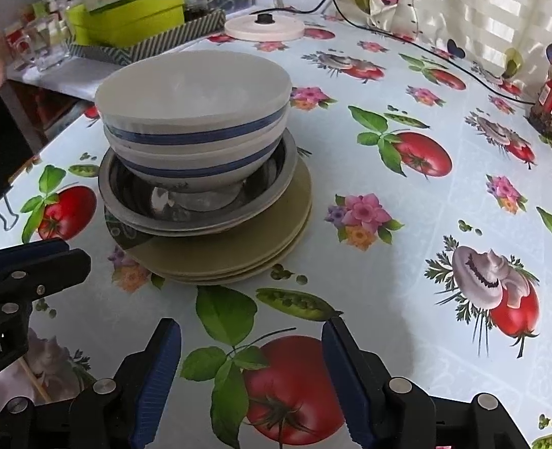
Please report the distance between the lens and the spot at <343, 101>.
About 0.339 meters
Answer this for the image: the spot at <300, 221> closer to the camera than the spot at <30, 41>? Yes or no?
Yes
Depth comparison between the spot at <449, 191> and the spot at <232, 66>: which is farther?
The spot at <449, 191>
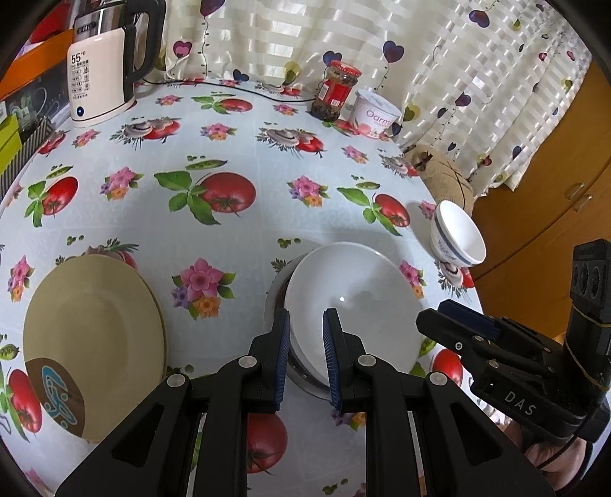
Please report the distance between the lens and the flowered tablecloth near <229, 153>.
About 0.291 meters
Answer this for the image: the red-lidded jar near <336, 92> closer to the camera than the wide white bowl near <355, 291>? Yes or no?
No
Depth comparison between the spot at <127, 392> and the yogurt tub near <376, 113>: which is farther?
The yogurt tub near <376, 113>
